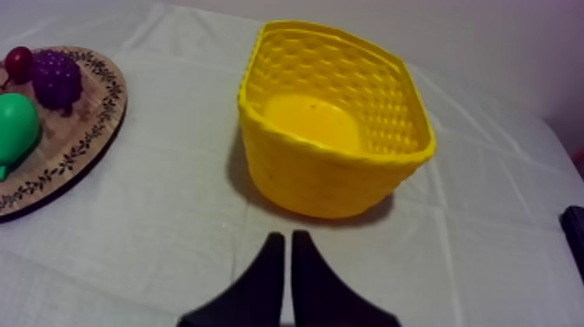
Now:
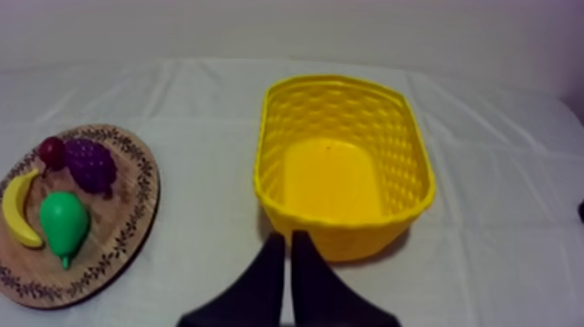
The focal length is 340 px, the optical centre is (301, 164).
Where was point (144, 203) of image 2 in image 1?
[105, 123]
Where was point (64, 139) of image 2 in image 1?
[35, 52]
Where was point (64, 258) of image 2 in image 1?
[2, 168]
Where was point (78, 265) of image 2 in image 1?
[15, 178]
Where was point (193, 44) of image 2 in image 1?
out of view
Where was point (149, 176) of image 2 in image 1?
[117, 99]
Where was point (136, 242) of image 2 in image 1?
[86, 160]
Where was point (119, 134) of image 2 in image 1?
[93, 57]
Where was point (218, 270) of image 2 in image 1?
[173, 206]
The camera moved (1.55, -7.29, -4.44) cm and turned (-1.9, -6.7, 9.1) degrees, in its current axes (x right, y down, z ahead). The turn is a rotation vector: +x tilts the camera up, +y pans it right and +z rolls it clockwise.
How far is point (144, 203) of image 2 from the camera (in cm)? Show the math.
Same point in image 1: (105, 123)
Lens distortion: too large to triangulate
Estimated depth ≈ 39.0 cm
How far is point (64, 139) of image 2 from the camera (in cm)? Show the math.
Same point in image 1: (35, 52)
Lens distortion: too large to triangulate
Estimated depth ≈ 45.5 cm
